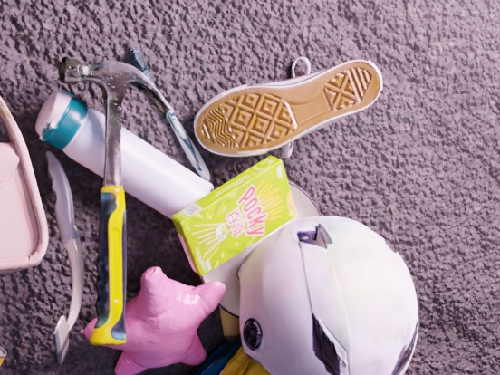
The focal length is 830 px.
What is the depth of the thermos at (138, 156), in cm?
100.7
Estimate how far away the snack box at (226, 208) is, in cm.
103.3
